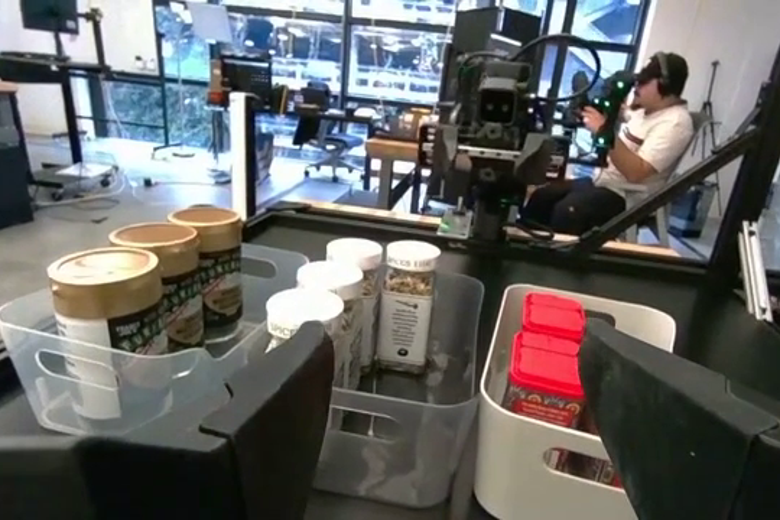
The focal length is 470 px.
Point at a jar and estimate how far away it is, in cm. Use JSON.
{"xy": [409, 286], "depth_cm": 38.6}
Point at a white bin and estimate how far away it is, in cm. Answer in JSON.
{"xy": [525, 491], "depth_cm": 27.1}
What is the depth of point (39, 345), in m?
0.293
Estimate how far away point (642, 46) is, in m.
3.438
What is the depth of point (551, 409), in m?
0.279
